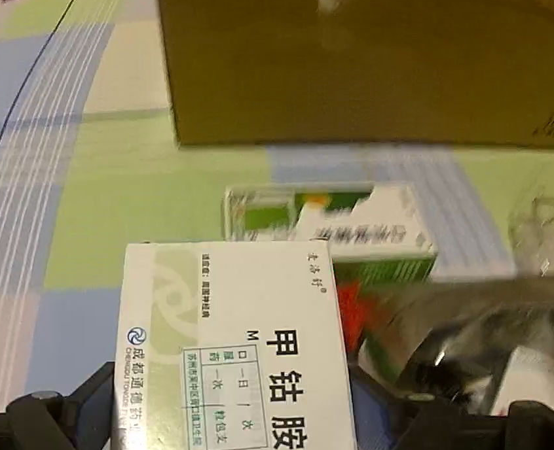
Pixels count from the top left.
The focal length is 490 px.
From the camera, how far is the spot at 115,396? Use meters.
The depth is 0.120 m.

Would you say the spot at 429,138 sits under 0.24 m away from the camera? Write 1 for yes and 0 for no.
0

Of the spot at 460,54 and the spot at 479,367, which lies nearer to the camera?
The spot at 479,367 is closer.

